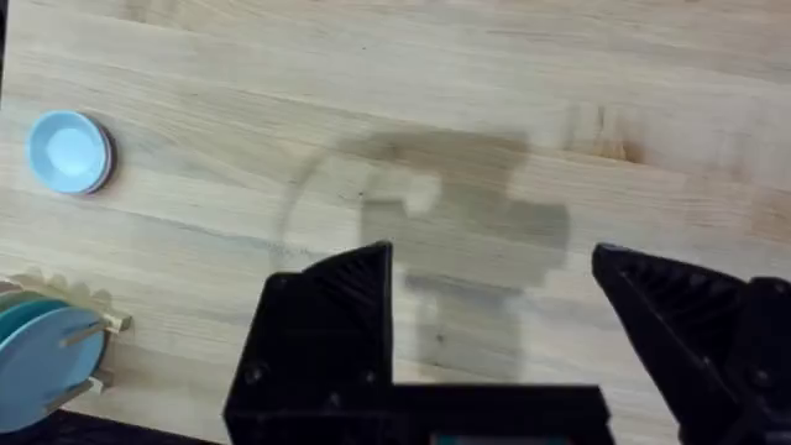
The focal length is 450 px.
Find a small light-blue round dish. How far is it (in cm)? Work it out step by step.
Position in the image: (69, 150)
Edge pixels: (27, 152), (111, 152)
Size in pixels = 111 − 27 = 84 px
Actual size ≈ 8.8 cm
Distance from the camera = focal length × actual size / size in pixels = 450 × 8.8 / 84 = 47.1 cm
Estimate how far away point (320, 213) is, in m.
0.444
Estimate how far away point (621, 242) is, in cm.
42.3
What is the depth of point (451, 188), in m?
0.432
